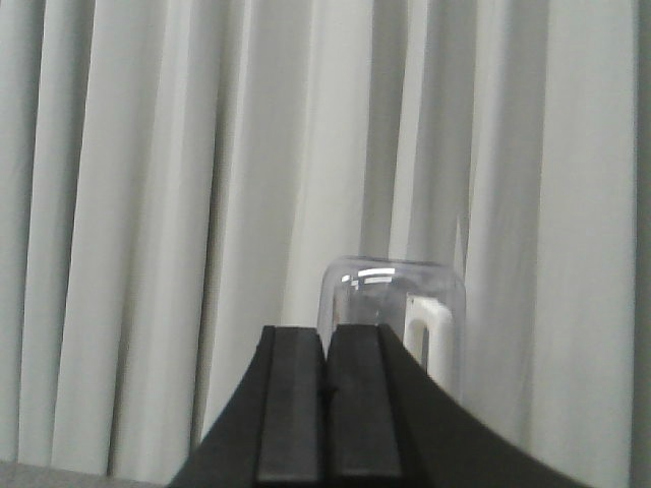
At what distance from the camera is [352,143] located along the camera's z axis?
0.785 metres

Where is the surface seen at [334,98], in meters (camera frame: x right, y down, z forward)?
(0.015, -0.206, 0.798)

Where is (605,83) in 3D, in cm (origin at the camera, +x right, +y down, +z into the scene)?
(41.2, -21.2, 74.3)

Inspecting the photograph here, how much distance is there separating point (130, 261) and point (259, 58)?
397 mm

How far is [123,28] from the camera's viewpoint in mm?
840

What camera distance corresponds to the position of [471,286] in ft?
2.493

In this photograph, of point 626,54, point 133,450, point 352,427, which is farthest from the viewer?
point 133,450

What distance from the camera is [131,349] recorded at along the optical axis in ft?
2.745

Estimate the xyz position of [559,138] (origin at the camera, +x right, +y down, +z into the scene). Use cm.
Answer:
(36.1, -13.7, 77.6)

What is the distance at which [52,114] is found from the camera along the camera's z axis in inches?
33.03

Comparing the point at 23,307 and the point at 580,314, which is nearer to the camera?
the point at 580,314

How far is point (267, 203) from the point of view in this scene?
815mm

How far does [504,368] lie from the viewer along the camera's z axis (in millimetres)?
755

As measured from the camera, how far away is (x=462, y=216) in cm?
79.9

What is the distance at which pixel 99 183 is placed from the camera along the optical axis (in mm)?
823

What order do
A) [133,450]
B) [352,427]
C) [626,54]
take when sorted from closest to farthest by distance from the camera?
[352,427], [626,54], [133,450]

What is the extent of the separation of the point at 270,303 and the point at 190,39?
0.440 m

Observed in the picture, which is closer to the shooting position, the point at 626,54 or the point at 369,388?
the point at 369,388

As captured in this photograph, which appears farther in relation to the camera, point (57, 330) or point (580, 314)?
point (57, 330)

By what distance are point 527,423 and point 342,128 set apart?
0.524 meters

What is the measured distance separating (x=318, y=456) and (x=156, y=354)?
812 mm

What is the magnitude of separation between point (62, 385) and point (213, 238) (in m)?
0.333

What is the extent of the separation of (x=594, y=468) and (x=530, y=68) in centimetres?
59.4
